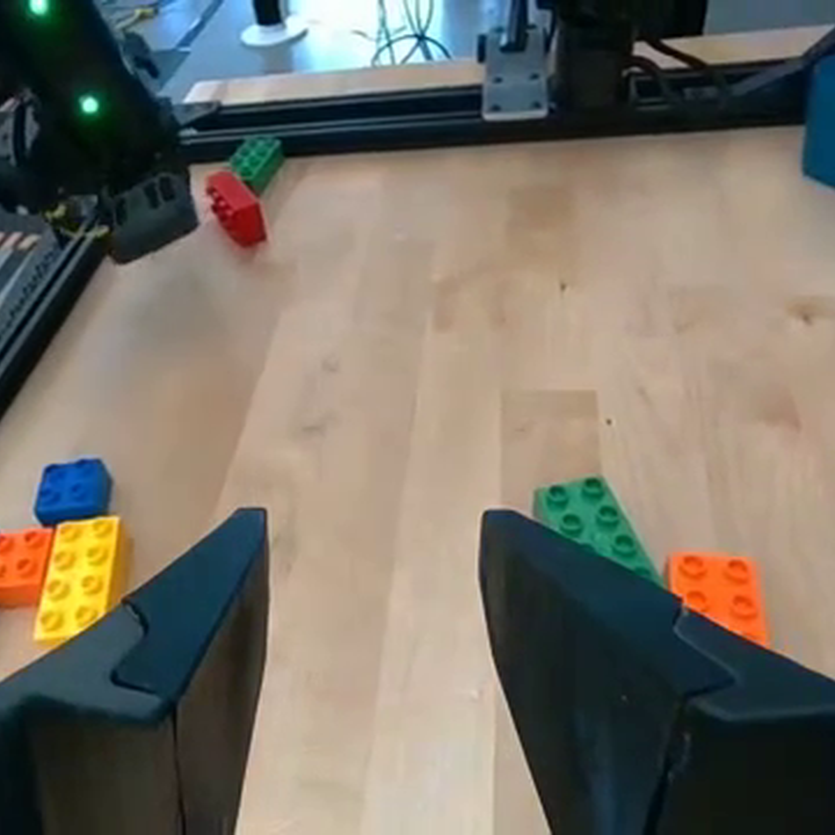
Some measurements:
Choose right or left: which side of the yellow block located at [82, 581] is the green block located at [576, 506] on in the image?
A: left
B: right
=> B
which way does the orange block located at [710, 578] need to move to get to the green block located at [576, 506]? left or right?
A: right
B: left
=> B
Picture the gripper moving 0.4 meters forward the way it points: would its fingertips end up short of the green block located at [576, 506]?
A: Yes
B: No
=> B
